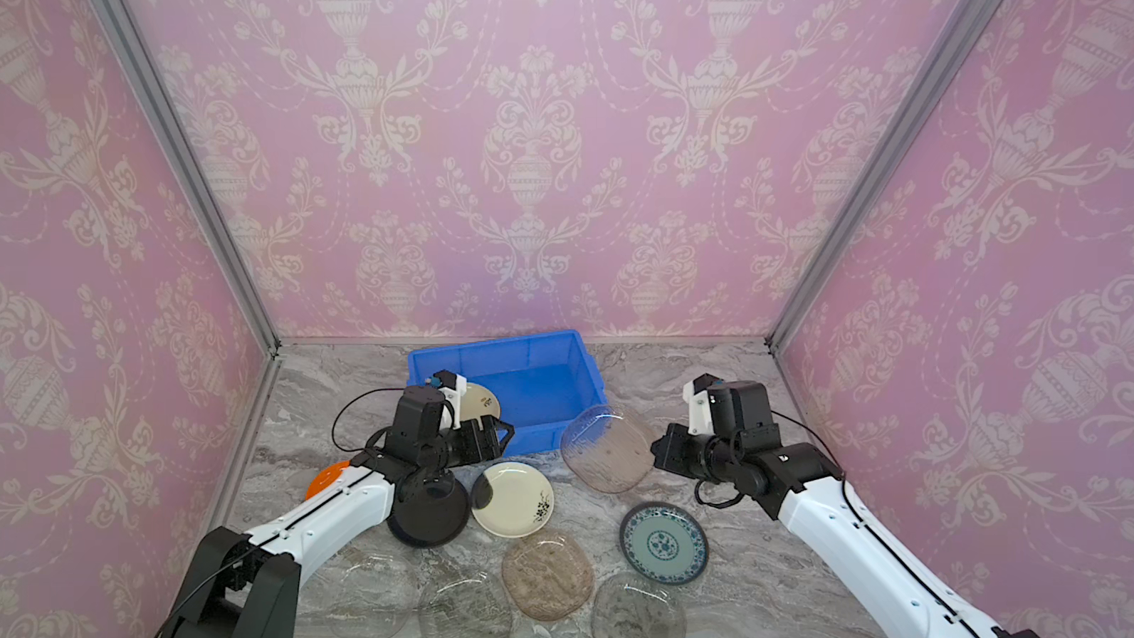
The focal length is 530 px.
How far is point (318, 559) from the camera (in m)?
0.512
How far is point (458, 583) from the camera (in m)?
0.879
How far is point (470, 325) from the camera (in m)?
1.241
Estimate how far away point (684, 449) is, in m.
0.724
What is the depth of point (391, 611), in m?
0.856
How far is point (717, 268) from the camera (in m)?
1.123
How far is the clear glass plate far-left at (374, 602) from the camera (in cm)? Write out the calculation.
Real size ≈ 12.3 cm
Opposite edges: (340, 589), (408, 615)
Size in the image = √((408 - 340)² + (615 - 589)²) = 73 px
Depth = focal length · real size / size in the image = 530 · 12.3 / 73 = 89.3 cm
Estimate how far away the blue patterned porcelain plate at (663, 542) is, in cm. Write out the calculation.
Real size ≈ 15.1 cm
Opposite edges: (619, 542), (707, 542)
Size in the image = 707 - 619 = 88 px
Depth = focal length · real size / size in the image = 530 · 15.1 / 88 = 90.9 cm
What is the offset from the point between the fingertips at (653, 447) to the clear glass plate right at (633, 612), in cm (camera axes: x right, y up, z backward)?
-2.8, -26.6, -1.8
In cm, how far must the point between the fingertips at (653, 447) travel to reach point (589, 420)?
11.0
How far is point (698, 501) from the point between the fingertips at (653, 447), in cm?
13.7
